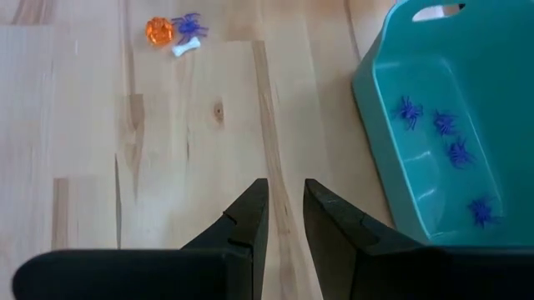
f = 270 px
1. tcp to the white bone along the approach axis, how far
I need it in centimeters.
15 centimeters
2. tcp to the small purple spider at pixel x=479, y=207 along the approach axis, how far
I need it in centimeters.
12 centimeters
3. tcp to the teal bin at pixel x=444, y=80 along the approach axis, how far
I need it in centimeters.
18 centimeters
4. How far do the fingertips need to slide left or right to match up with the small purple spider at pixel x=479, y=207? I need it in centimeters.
19 centimeters to the right
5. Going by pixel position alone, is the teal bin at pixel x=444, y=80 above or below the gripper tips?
above
